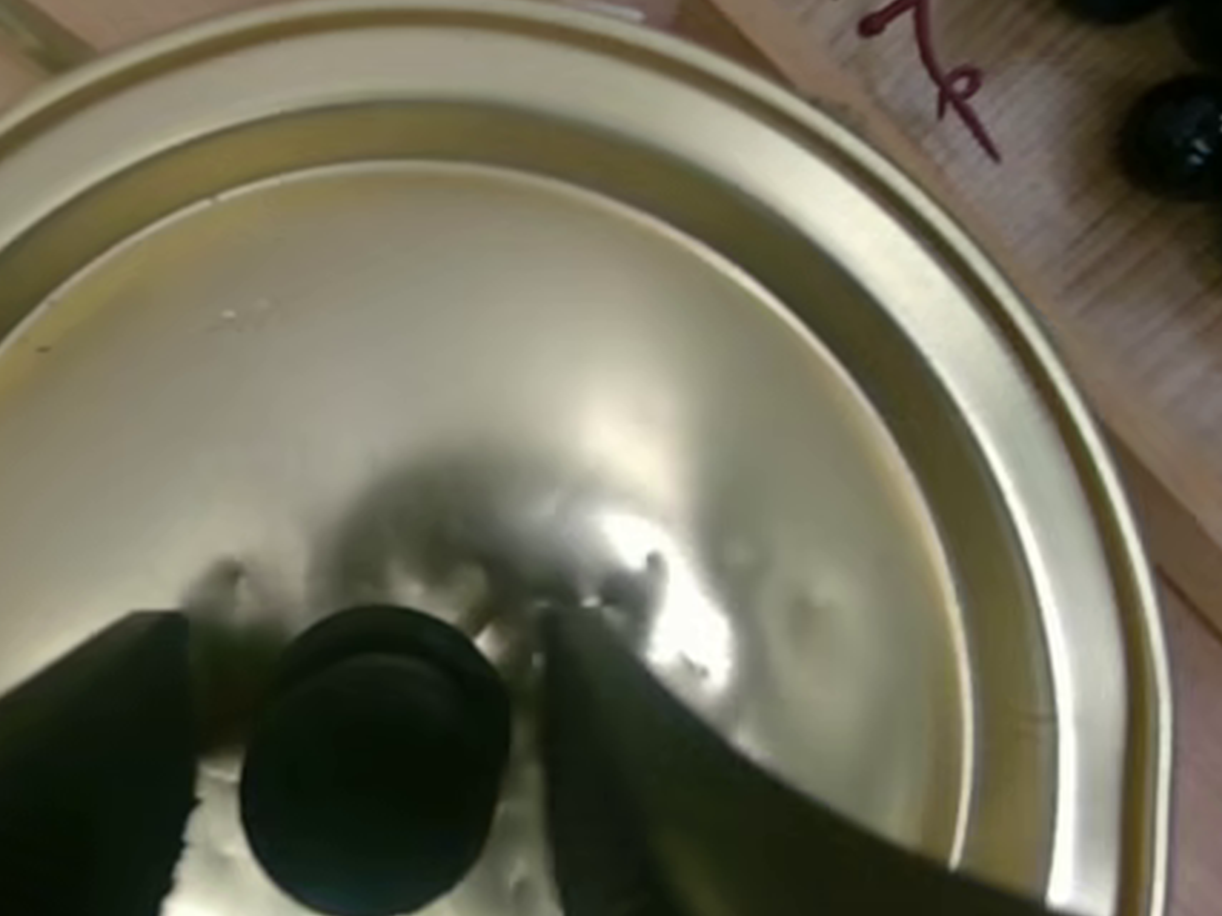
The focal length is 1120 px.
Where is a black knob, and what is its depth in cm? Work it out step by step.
Location: (373, 759)
Endpoints: (249, 729), (500, 798)
Span in the image = sqrt((500 - 249)^2 + (798 - 729)^2) = 260 px
Real span: about 2.5 cm
Distance = focal length * real span / span in the image = 1120 * 2.5 / 260 = 10.8 cm
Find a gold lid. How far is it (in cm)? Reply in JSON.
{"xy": [410, 350], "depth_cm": 13.6}
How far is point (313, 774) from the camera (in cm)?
10.3
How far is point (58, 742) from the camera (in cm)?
9.0
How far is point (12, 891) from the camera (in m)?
0.080
